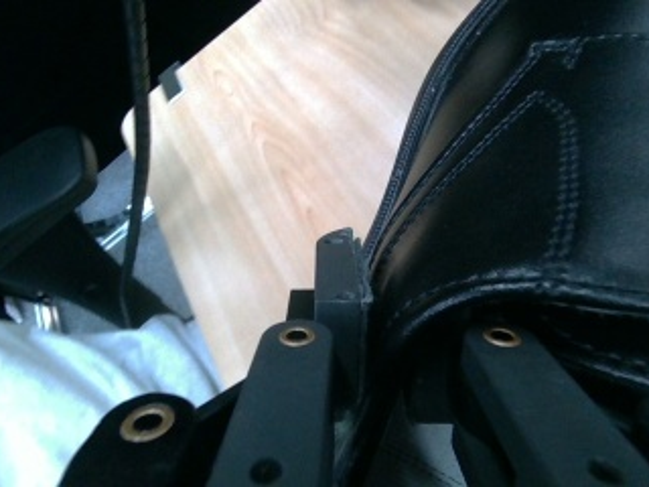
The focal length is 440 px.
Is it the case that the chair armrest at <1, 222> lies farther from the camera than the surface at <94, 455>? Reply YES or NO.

YES

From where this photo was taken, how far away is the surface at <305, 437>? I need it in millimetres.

about 54 mm

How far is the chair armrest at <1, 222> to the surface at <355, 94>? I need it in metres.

about 0.304 m

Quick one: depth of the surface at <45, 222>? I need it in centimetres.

about 35.3 cm

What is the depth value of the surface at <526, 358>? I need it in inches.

about 2.7 in

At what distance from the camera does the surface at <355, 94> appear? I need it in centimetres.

about 37.9 cm

